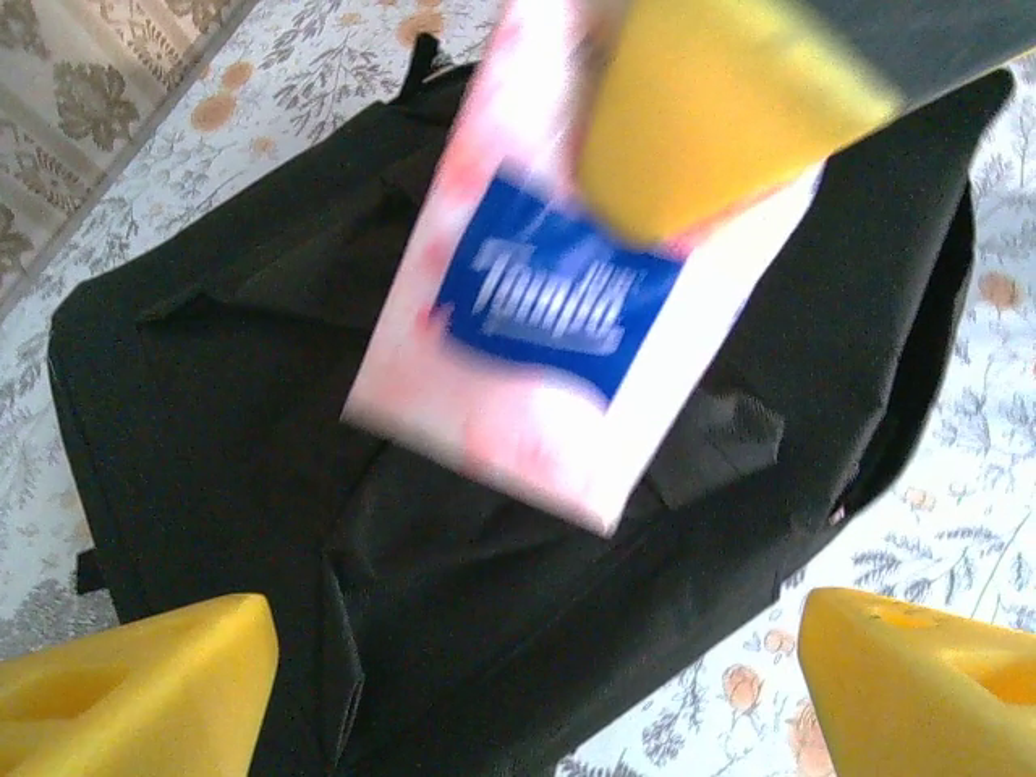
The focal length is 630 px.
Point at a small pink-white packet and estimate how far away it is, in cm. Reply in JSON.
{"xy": [541, 348], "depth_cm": 9.7}
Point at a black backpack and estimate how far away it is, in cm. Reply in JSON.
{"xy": [465, 632], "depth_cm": 19.8}
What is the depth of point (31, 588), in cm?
37.4
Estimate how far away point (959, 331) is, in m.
0.334
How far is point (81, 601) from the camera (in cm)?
36.5
